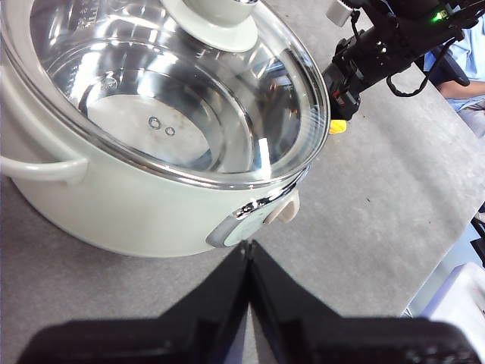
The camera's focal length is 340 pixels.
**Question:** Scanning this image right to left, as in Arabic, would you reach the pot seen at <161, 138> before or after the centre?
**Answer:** After.

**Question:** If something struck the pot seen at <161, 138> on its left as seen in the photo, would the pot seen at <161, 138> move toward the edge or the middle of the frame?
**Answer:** The middle.

